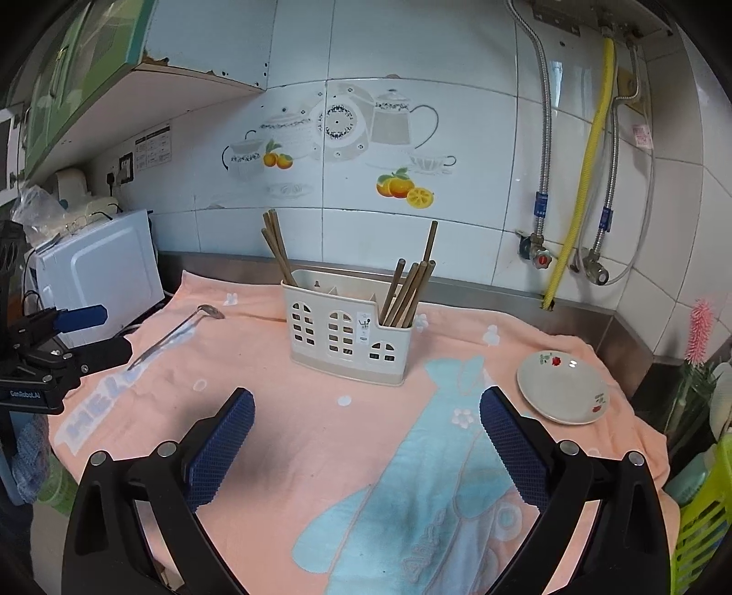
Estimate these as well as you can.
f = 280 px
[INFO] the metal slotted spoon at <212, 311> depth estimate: 53.0 cm
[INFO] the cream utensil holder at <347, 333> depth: 39.5 cm
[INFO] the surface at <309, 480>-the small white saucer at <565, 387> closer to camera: The surface at <309, 480>
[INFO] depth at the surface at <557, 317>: 46.5 cm
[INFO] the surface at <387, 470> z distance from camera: 29.8 cm
